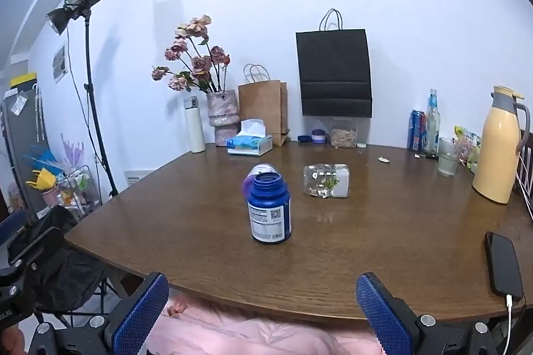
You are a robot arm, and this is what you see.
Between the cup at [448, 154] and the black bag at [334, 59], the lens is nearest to the cup.
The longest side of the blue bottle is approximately 10.4 cm.
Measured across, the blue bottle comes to 5.9 cm.
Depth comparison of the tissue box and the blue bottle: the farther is the tissue box.
